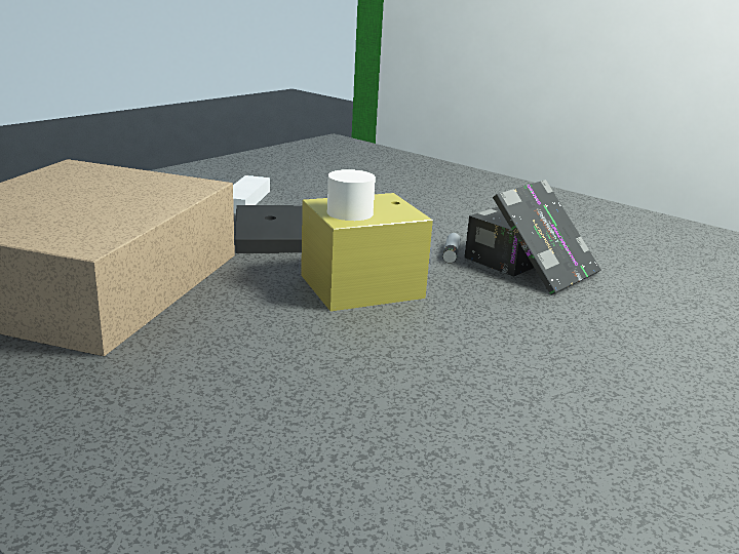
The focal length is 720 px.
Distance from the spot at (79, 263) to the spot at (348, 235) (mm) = 201
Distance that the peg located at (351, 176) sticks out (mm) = 32
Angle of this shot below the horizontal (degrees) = 24
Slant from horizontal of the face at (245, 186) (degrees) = 0
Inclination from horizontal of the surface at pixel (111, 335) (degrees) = 90
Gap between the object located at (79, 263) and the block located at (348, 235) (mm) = 75
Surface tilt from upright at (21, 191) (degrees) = 90
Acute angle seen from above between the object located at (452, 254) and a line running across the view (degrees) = 79
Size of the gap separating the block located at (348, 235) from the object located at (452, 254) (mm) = 54
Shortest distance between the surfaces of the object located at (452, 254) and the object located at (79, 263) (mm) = 201
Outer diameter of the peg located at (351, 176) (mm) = 38
